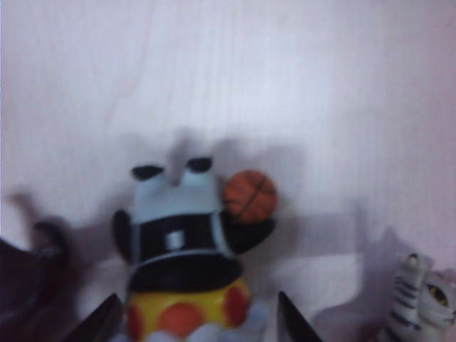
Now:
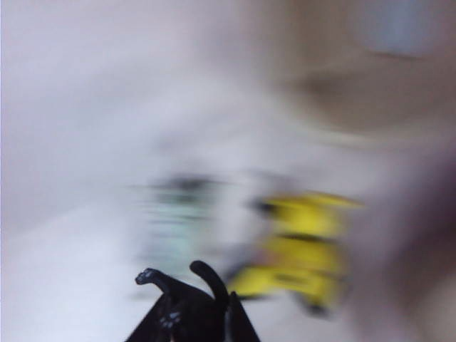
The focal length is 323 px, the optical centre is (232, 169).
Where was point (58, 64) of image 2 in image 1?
[336, 48]
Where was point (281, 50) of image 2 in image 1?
out of view
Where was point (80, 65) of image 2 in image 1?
[363, 62]
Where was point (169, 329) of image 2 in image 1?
on the gripper
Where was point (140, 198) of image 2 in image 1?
[351, 264]
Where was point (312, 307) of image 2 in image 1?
out of view
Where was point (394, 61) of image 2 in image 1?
out of view
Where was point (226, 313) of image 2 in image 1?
on the gripper
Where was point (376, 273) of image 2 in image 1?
out of view
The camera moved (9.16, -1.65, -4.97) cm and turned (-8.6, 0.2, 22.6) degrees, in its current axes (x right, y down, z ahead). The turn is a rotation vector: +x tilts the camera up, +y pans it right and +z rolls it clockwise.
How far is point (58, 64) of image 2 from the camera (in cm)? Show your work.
Same point in image 1: (336, 48)
Lens distortion: small
With the camera's turn undone = (336, 48) rotated by (8.6, -0.2, -22.6) degrees = (274, -44)
Parallax in x = 274 - 58 = 216 px
Pixels from centre = 274 - 232 = 42 px
Depth = (focal length × move right - pixels from centre × move ahead) / parallax = (323 × 9.16 - 42 × (-4.97)) / 216 = (2958.68 - (-208.74)) / 216 = 3167.42 / 216 = 14.7 cm
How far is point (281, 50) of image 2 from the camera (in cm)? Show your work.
Same point in image 1: out of view, so can't triangulate
Estimated depth ≈ 15.7 cm
